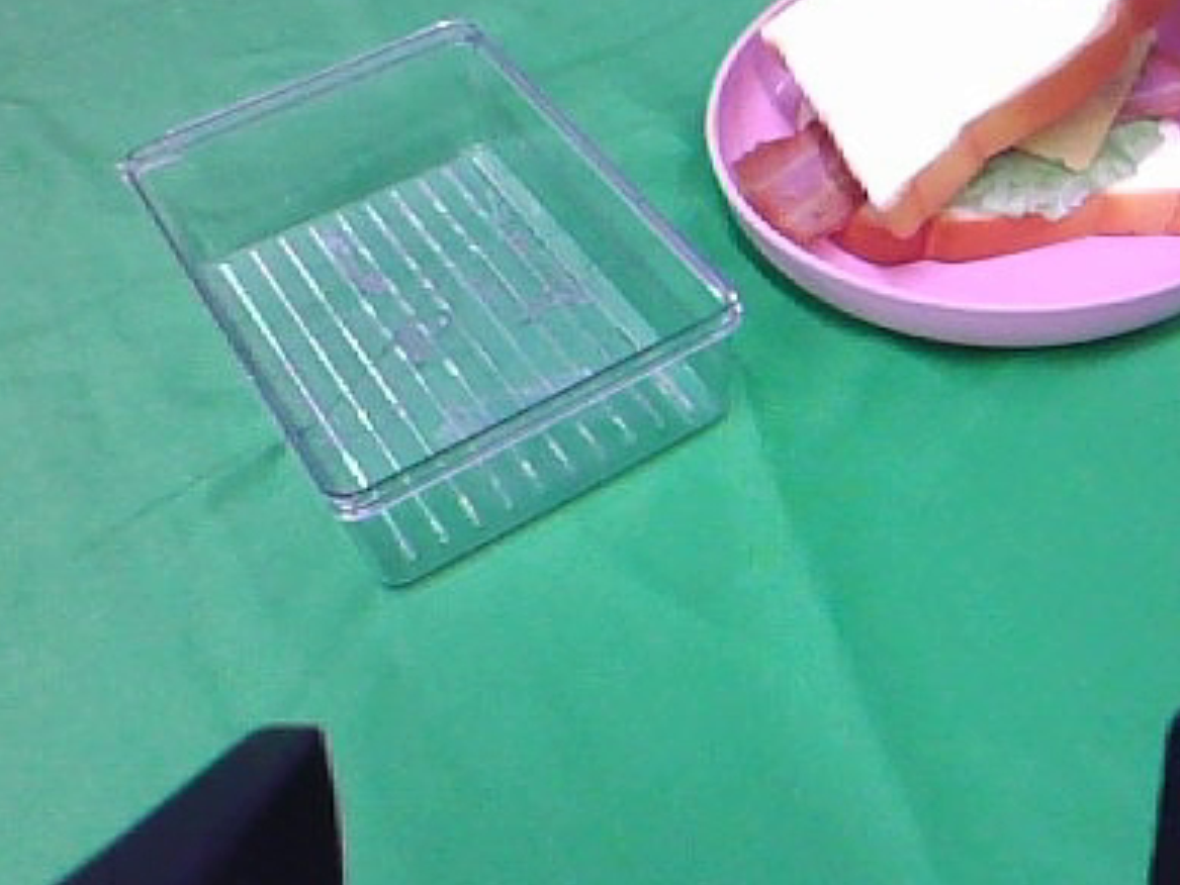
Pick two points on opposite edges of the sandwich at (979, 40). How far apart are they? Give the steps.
True size: about 12.7 cm
Opposite edges: (778, 63), (1158, 21)
Size in the image = sqrt((1158 - 778)^2 + (63 - 21)^2) = 382 px
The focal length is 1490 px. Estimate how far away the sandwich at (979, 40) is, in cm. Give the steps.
Depth = focal length * true size / size in the image = 1490 * 12.7 / 382 = 49.5 cm
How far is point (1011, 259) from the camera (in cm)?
51.2
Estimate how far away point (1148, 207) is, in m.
0.506
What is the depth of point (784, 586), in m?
0.434
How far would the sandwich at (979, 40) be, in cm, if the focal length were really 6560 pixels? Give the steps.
Depth = focal length * true size / size in the image = 6560 * 12.7 / 382 = 218.1 cm
